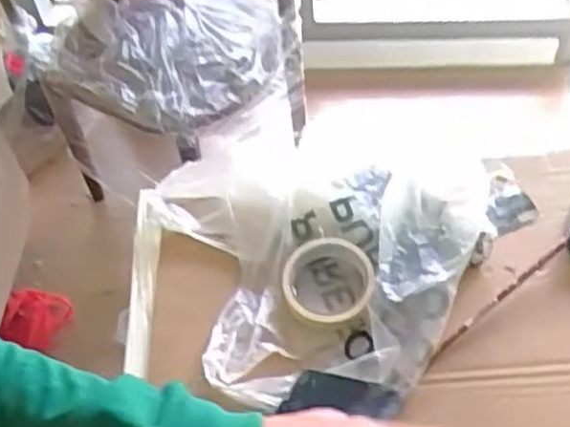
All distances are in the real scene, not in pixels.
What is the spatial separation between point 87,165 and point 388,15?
90.0 centimetres

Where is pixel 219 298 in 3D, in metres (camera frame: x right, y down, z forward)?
(-0.069, 0.090, 0.814)

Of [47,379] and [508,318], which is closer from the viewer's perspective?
[47,379]

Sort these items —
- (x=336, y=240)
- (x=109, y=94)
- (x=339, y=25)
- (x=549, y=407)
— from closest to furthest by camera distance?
(x=549, y=407) → (x=336, y=240) → (x=109, y=94) → (x=339, y=25)

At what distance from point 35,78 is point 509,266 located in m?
1.365

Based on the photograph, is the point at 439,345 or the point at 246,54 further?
the point at 246,54

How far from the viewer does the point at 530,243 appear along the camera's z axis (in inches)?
32.38

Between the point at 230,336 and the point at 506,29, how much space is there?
1.580 m

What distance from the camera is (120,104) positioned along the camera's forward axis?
142.0 cm

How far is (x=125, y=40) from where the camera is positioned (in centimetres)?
151.2

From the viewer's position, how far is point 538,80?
227.0 cm

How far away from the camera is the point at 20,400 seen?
17.09 inches

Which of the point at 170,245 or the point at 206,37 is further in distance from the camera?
the point at 206,37

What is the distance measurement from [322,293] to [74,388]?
1.356ft

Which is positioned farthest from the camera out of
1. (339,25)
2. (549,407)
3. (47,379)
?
(339,25)

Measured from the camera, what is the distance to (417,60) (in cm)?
214.5

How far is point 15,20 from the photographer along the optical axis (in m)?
1.791

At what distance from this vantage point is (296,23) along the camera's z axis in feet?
5.388

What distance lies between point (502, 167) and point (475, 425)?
0.287m

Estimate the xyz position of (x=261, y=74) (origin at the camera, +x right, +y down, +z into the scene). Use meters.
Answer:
(-0.045, -0.266, 1.448)

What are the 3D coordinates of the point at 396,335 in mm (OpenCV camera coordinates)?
(112, 123, 761)

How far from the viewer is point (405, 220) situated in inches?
31.53

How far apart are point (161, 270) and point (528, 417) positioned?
0.415 metres
